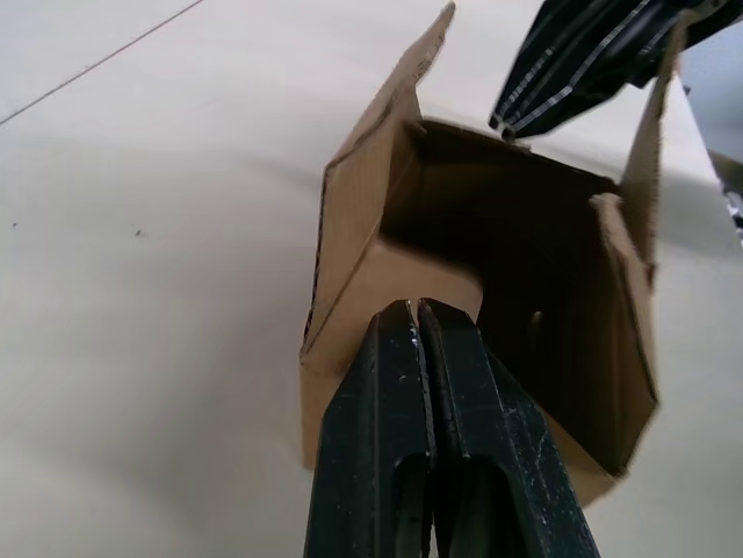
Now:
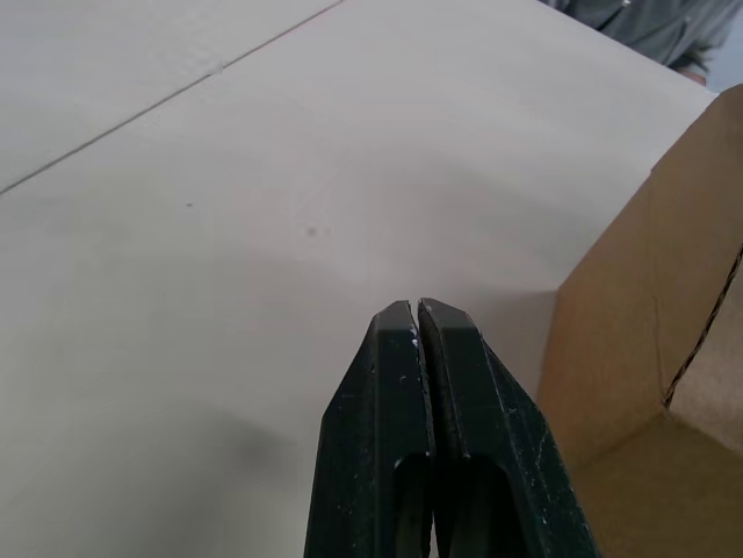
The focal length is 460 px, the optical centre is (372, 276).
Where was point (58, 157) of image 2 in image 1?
out of view
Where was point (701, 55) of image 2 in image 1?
out of view
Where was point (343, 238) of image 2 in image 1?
[170, 241]
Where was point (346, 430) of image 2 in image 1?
on the gripper
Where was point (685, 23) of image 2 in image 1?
out of view
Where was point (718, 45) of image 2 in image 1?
out of view
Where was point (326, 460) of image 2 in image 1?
on the gripper
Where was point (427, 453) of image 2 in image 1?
on the gripper
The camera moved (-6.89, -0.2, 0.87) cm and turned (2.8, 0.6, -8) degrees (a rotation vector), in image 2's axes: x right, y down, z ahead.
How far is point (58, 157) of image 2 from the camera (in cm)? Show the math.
Same point in image 1: out of view, so can't triangulate
Depth by eye ≈ 16.2 cm
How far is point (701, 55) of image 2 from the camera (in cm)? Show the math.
Same point in image 1: out of view, so can't triangulate
Depth by eye ≈ 86.1 cm
